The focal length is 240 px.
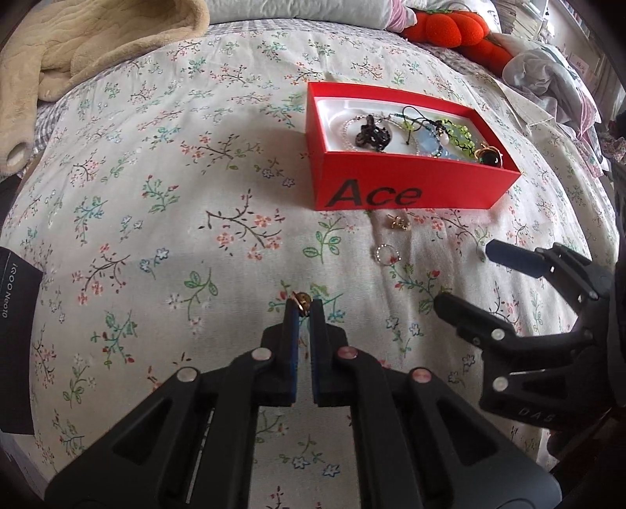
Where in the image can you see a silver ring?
(387,253)

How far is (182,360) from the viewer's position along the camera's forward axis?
0.383 feet

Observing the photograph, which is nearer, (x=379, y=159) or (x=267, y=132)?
(x=379, y=159)

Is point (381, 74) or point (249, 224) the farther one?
point (381, 74)

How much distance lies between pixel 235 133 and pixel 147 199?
100 mm

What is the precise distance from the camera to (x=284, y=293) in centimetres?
14.4

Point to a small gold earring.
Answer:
(301, 301)

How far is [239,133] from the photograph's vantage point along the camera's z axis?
203 millimetres

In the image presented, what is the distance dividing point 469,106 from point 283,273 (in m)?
0.467

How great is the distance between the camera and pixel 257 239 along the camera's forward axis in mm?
154

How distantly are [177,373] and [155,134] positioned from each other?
24.1 centimetres

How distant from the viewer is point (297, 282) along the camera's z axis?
14.6 centimetres

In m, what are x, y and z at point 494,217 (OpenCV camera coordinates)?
(0.184, -0.028, 0.175)

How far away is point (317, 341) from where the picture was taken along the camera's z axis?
85 mm

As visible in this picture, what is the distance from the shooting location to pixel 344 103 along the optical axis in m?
0.173

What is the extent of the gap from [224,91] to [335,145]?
0.738 ft

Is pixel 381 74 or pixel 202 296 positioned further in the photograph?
pixel 381 74

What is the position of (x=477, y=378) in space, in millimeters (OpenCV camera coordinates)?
(117, 87, 111)

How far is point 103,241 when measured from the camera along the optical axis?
14.3 centimetres
